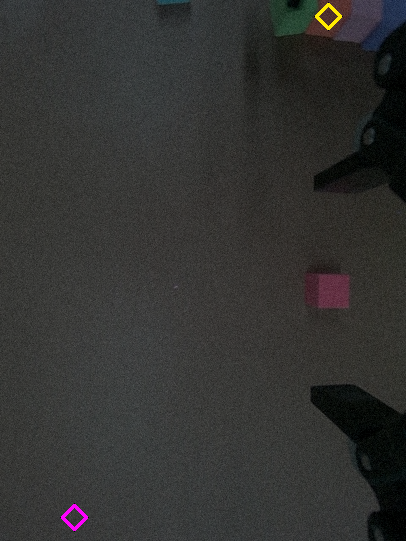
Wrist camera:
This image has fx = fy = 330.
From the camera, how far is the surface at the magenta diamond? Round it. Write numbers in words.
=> fifty-nine centimetres
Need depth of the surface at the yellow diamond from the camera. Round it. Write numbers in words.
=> fifty-nine centimetres
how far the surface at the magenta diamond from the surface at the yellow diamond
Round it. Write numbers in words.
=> one hundred two centimetres
